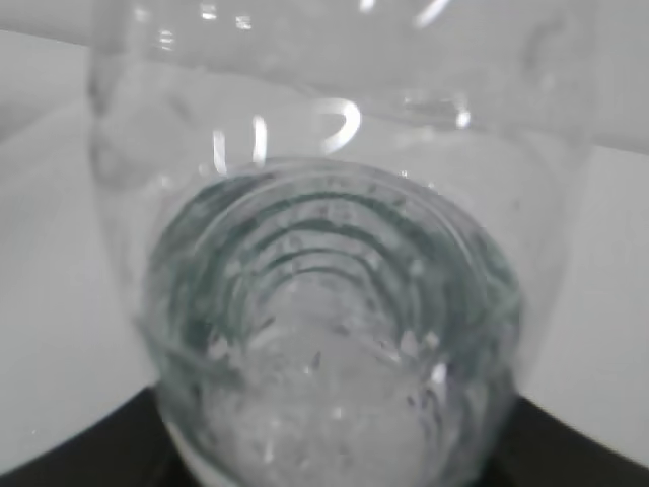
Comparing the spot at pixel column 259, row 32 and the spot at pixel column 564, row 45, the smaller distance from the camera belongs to the spot at pixel column 564, row 45.
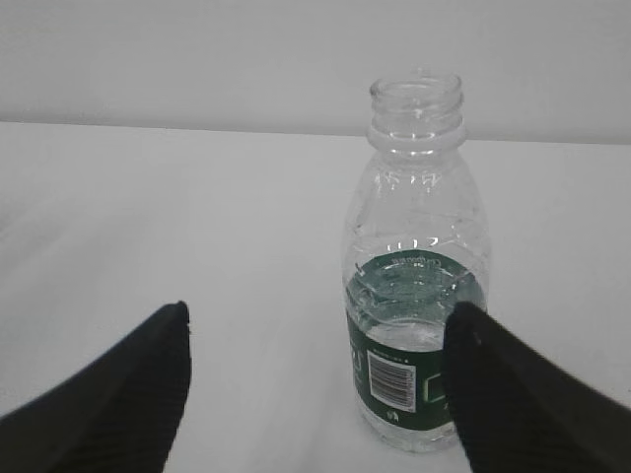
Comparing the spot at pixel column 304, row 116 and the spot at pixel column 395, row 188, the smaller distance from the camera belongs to the spot at pixel column 395, row 188.
